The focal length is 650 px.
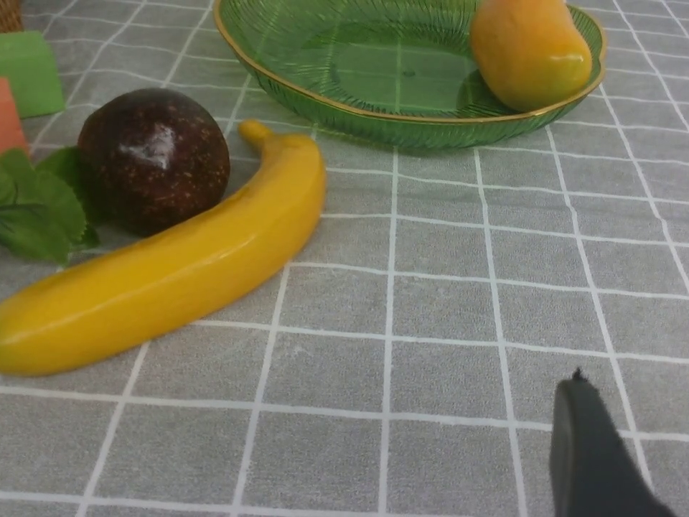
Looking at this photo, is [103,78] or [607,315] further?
[103,78]

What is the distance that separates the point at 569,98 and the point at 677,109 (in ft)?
0.36

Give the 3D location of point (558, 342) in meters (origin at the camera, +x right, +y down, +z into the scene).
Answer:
(0.093, 0.037, 0.278)

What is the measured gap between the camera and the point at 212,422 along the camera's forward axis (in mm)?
244

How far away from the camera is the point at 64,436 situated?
0.24m

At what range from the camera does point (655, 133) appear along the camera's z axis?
41.1cm

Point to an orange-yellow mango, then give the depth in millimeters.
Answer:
(529, 49), 381 millimeters

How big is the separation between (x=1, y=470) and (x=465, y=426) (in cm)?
16.2

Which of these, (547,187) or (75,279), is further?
(547,187)

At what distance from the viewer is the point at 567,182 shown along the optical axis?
0.37 meters

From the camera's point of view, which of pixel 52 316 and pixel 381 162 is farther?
pixel 381 162

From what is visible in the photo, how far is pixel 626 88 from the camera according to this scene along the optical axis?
45.6 centimetres

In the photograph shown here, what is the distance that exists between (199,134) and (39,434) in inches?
5.45

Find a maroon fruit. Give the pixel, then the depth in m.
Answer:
[153, 158], 0.288 m

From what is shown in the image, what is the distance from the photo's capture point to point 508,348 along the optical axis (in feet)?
0.90

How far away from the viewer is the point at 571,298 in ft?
0.98

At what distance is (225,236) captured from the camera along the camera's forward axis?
0.892ft

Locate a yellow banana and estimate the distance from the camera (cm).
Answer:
(153, 279), 25.8 cm

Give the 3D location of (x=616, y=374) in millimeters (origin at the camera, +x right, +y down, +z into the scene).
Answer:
(114, 49, 266)

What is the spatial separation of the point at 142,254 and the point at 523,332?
6.40 inches
